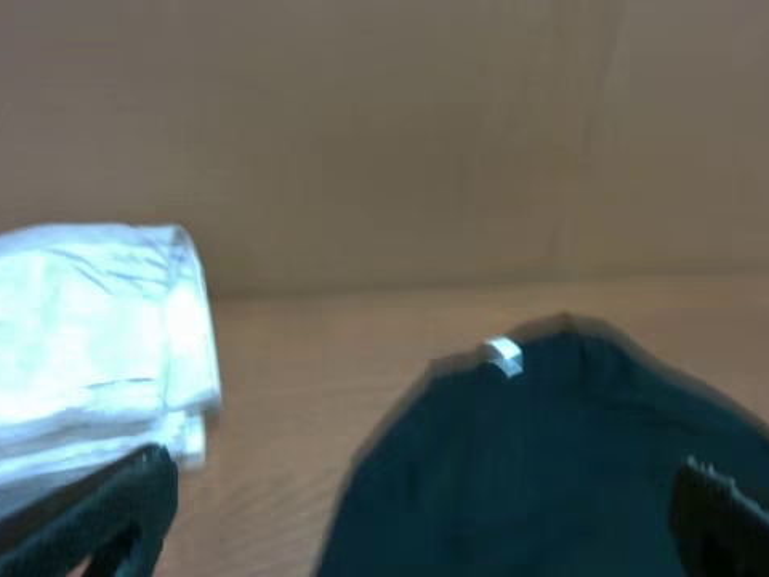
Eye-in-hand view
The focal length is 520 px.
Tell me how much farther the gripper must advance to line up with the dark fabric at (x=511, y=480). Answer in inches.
9.5
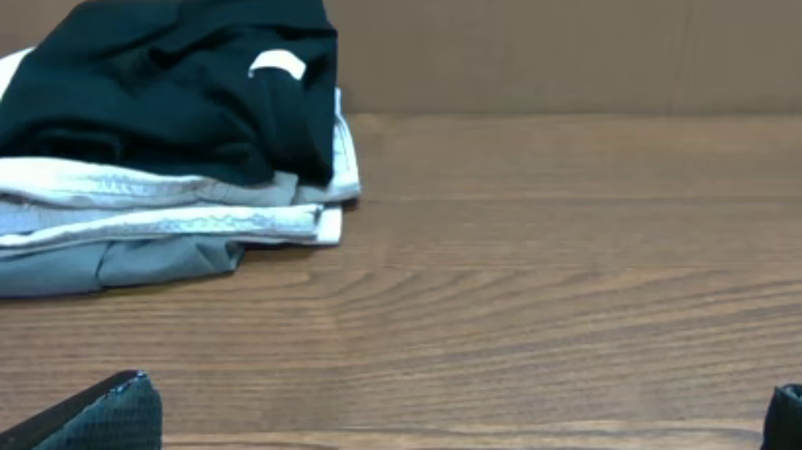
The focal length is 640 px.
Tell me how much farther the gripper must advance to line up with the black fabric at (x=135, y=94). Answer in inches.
12.4
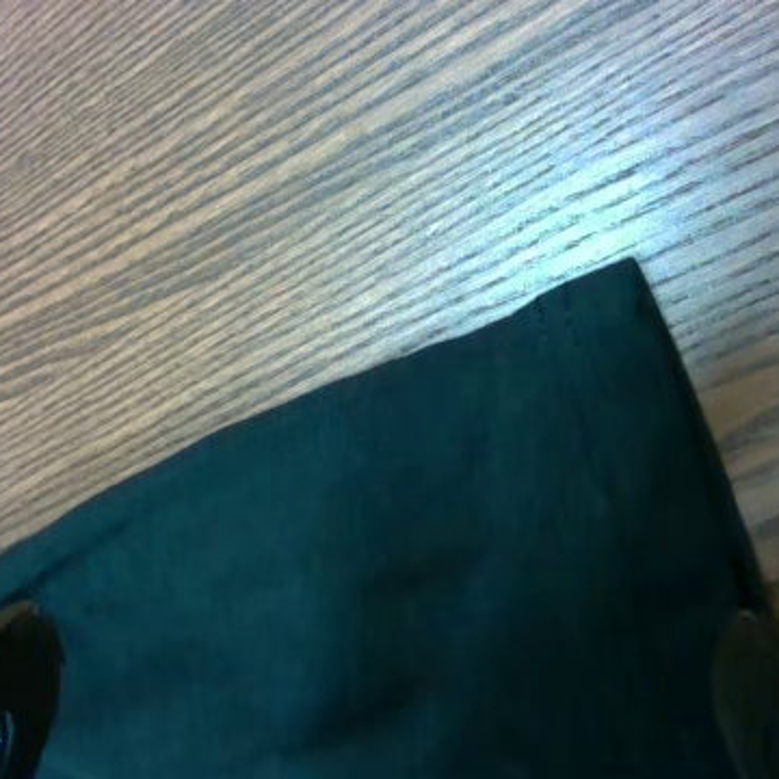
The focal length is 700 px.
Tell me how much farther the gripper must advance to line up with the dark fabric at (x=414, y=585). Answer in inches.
2.4
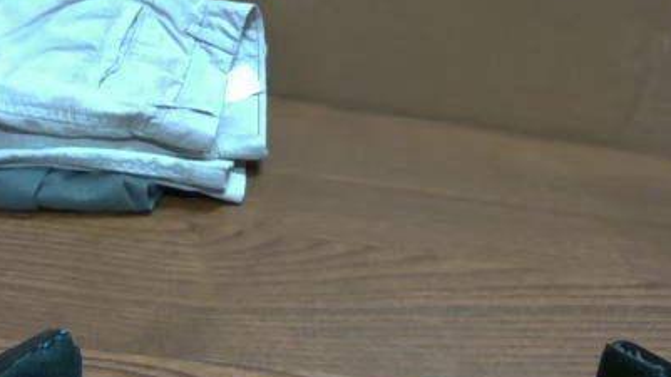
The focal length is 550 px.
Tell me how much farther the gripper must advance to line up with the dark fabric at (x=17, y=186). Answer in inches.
9.8
